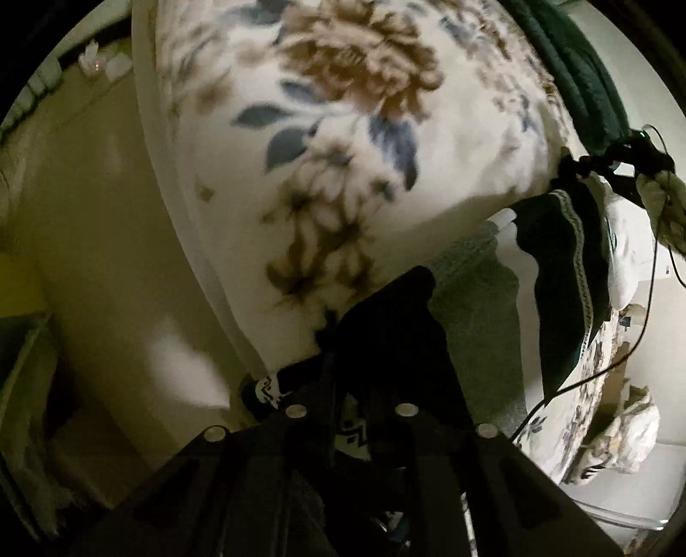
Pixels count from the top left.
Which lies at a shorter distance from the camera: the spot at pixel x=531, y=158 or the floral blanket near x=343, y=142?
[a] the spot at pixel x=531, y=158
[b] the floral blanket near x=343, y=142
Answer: [b]
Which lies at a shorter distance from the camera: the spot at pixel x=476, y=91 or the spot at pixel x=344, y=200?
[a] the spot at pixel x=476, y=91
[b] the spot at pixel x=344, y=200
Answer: [b]
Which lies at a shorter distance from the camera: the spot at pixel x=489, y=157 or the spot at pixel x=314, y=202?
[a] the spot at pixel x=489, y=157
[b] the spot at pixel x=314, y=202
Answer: [b]
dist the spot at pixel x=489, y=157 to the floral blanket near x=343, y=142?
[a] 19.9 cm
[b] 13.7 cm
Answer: [b]
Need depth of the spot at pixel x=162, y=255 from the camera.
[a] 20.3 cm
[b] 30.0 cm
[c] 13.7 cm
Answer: [c]
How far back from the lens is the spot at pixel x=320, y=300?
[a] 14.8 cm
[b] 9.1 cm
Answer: [a]
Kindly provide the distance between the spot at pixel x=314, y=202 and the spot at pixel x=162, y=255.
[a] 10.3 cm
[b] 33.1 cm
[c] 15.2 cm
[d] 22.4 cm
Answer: [a]
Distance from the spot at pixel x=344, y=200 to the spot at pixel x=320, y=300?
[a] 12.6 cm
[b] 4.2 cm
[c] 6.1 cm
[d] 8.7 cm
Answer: [c]
